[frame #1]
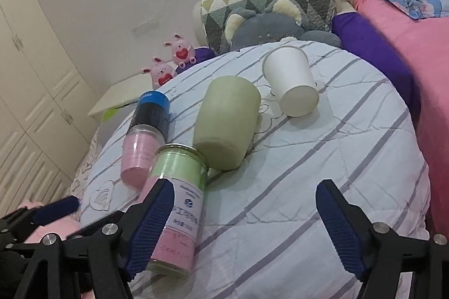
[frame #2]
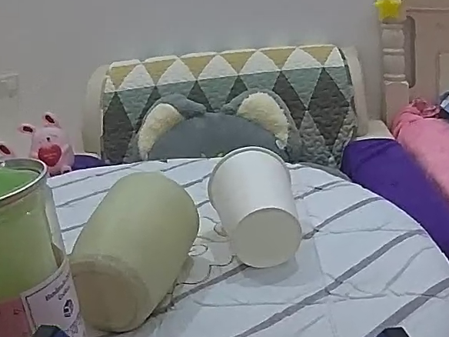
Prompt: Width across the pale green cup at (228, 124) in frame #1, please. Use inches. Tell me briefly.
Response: It measures about 2.9 inches.

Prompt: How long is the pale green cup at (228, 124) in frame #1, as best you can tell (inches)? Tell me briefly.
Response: Probably 4.7 inches.

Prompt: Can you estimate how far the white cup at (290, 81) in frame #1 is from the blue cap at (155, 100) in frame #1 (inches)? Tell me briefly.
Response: Just about 9.5 inches.

